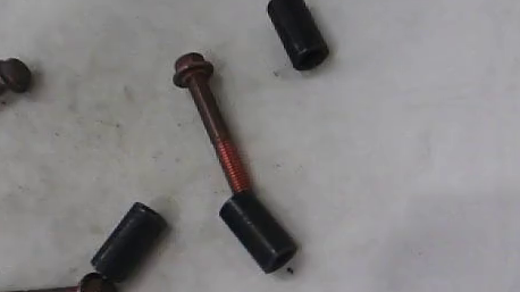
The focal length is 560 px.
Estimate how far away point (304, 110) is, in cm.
25.8
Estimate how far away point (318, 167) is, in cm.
24.9
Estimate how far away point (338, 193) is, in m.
0.24
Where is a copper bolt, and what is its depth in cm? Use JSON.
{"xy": [193, 71], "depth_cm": 26.5}
